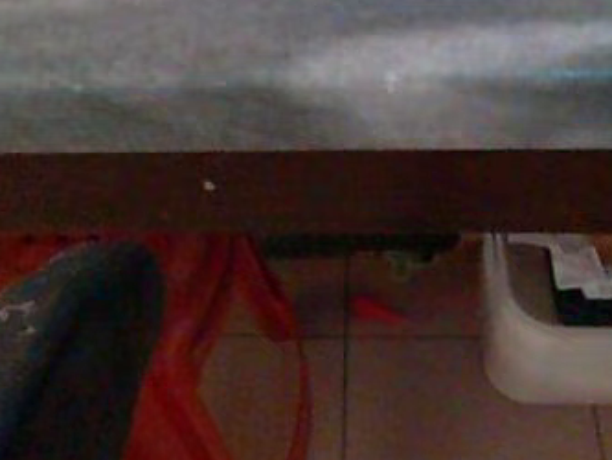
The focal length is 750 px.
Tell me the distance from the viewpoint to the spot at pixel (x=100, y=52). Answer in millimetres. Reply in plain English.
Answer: From the viewpoint of this photo, the spot at pixel (x=100, y=52) is 116 millimeters away.
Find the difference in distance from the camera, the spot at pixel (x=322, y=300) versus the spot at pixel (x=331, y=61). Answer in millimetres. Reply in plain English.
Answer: The spot at pixel (x=322, y=300) sits deeper in the scene than the spot at pixel (x=331, y=61), by 795 millimeters.
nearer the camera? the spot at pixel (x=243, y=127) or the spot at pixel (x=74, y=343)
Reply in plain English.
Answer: Of the spot at pixel (x=243, y=127) and the spot at pixel (x=74, y=343), nearest the camera position is the spot at pixel (x=74, y=343).
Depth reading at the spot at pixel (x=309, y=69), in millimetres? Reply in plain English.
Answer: Along the camera's viewing axis, the spot at pixel (x=309, y=69) is 111 millimeters out.
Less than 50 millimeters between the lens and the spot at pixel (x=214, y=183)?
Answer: nope
